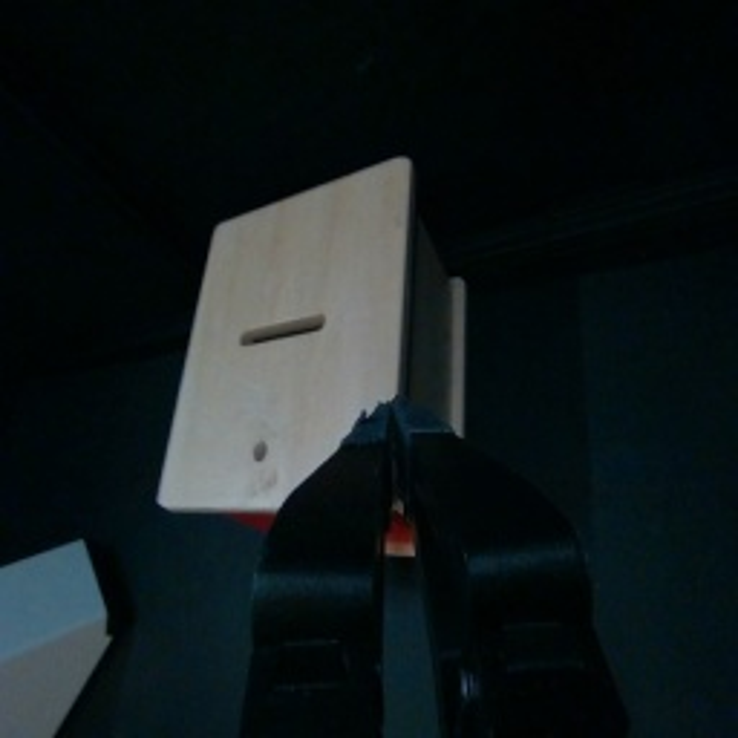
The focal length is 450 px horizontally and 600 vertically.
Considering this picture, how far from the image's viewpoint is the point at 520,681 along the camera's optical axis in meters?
0.066

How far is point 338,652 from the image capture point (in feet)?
0.228

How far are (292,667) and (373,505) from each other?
2.5 cm

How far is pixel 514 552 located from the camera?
0.072 metres

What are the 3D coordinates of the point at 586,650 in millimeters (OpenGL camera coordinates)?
(33, -32, -68)

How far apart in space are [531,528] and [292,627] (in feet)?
0.133

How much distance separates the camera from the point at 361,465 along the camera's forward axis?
100 millimetres

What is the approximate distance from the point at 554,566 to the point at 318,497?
0.141ft

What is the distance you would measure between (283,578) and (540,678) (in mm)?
40

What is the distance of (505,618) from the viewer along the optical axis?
7.0 cm

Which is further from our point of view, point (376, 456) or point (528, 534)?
point (376, 456)

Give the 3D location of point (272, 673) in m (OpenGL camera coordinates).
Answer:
(-0.014, -0.034, -0.068)

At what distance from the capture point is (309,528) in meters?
0.078

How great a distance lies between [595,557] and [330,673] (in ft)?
0.745

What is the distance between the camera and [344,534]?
7.7 cm

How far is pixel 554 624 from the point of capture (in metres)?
0.071

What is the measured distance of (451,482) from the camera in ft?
0.300

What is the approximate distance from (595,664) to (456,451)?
0.044 metres

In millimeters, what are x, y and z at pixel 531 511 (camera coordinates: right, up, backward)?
(29, -19, -80)
